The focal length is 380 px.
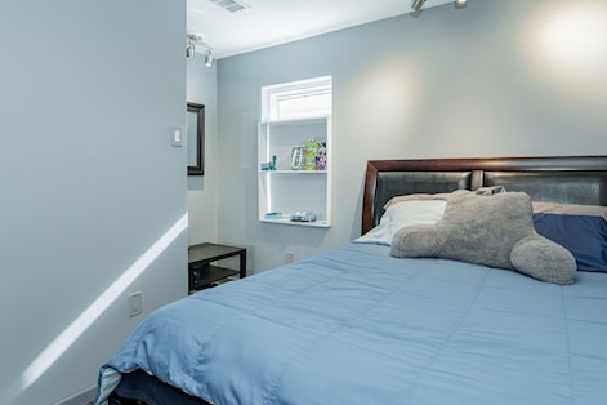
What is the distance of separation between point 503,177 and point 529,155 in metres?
0.22

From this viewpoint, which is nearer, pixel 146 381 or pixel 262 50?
pixel 146 381

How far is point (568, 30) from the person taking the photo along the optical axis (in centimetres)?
236

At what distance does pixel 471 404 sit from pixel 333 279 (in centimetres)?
85

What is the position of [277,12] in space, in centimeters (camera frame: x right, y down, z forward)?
(-20, -145, 286)

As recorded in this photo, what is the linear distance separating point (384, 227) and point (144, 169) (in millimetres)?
1532

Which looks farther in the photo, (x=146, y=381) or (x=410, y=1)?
(x=410, y=1)

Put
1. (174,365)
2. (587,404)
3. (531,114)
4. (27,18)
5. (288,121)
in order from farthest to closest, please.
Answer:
(288,121) → (531,114) → (27,18) → (174,365) → (587,404)

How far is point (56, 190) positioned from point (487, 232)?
2.09m

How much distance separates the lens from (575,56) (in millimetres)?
2356

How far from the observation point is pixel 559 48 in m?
2.39

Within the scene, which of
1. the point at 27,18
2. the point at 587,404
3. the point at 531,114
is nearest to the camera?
the point at 587,404

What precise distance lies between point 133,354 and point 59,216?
103 centimetres

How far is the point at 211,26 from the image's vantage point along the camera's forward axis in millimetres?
3094

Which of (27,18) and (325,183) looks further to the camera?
(325,183)

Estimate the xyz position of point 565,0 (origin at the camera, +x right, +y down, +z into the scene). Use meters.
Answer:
(1.61, -1.25, 2.37)

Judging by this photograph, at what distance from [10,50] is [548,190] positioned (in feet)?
9.67

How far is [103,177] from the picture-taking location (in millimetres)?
2068

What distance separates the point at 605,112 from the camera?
7.58 feet

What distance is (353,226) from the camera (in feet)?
10.6

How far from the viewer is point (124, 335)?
2.24 meters

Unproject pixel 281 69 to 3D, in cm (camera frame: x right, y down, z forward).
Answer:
(-21, -125, 353)

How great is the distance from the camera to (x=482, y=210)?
6.24 feet
